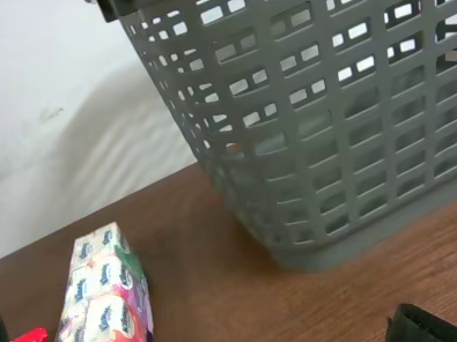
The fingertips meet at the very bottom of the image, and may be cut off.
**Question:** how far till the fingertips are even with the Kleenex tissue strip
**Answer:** 0.127 m

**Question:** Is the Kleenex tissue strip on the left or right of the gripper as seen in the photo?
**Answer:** left

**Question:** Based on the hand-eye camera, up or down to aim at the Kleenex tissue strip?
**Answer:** down

